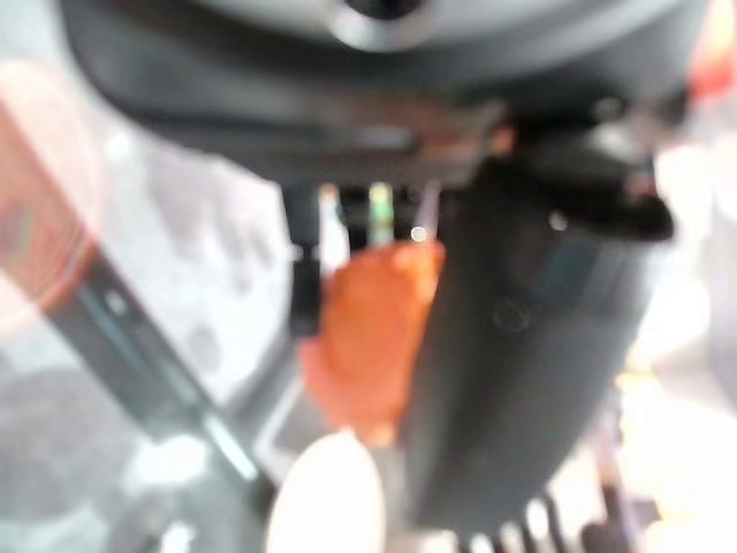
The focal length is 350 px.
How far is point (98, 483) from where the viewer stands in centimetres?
24.2

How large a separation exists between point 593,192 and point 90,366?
330 mm

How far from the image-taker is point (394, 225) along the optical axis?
6.38 inches

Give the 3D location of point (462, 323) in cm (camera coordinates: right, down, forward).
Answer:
(1.5, 0.6, 6.6)

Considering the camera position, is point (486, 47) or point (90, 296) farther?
point (90, 296)

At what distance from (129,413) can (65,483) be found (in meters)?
0.056

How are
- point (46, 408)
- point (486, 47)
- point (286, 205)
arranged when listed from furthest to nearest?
point (46, 408) > point (286, 205) > point (486, 47)

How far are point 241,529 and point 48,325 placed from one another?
9.19 inches

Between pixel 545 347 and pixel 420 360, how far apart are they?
0.028 m

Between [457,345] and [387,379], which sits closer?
[457,345]

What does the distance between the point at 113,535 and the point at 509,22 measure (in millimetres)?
349

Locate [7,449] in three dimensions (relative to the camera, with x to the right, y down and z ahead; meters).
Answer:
(-0.228, 0.097, 0.206)

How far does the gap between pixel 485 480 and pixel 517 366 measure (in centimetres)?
3.0

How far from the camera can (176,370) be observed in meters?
0.311

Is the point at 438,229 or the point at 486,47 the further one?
the point at 438,229

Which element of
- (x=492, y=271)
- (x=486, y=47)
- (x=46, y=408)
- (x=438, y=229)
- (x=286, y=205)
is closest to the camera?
(x=486, y=47)

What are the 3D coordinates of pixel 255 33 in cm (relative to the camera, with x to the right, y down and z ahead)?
(-1.4, -2.8, 3.9)

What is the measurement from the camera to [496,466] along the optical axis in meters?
0.071

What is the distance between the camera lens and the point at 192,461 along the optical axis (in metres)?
0.302

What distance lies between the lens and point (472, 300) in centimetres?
6.3

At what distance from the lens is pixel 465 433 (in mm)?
71

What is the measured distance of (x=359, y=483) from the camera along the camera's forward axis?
462mm

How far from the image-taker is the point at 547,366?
5.9 cm
